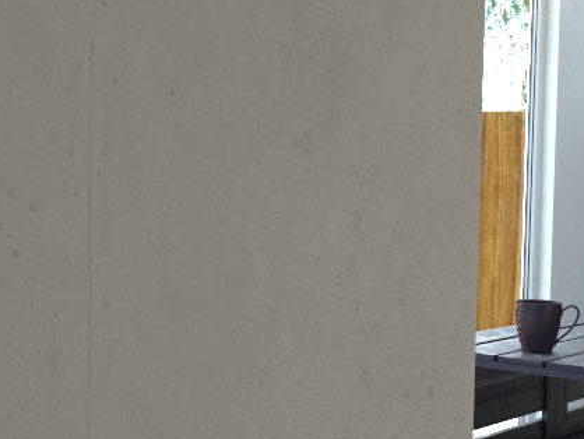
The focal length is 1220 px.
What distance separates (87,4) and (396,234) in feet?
0.99

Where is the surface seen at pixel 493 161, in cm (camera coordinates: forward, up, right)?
(478, 22, 77)

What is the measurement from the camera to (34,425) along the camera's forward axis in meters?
0.57

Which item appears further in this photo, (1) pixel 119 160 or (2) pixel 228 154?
(2) pixel 228 154

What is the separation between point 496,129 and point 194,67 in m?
4.23

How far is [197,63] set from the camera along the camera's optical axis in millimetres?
654

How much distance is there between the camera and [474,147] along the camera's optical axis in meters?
0.89

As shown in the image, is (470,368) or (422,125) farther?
(470,368)

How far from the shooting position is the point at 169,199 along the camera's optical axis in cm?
64

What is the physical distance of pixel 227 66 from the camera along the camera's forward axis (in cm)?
67

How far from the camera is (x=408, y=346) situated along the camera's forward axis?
0.83 metres

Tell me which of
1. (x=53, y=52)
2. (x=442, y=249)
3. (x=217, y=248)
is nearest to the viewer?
(x=53, y=52)

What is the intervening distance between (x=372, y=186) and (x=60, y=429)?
29 centimetres

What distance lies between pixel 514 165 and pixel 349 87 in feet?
13.9

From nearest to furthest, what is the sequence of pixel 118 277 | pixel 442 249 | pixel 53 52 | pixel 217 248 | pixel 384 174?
pixel 53 52 < pixel 118 277 < pixel 217 248 < pixel 384 174 < pixel 442 249

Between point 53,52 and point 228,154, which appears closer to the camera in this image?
point 53,52

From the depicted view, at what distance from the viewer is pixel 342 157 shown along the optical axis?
763 mm

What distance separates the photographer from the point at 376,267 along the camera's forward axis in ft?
2.62

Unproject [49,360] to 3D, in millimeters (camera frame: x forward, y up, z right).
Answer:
(577, -67, -117)

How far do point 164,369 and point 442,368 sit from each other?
0.94ft

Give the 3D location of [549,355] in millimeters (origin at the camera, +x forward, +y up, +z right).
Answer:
(2688, -297, 552)

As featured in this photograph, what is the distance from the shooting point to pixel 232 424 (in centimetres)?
69

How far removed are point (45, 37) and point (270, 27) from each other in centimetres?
17
